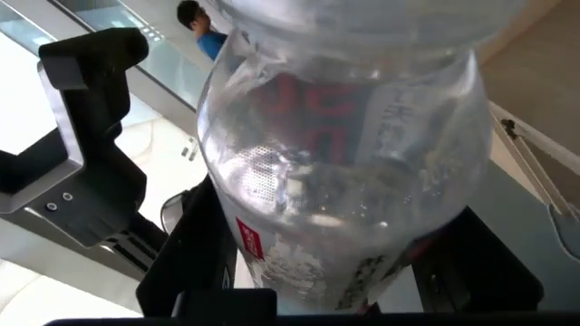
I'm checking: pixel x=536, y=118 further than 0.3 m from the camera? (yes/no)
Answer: yes
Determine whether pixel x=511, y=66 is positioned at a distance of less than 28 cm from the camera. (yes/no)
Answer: no
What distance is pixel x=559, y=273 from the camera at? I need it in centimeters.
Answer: I'd estimate 92.7 cm.
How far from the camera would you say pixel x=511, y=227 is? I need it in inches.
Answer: Roughly 43.7 in.
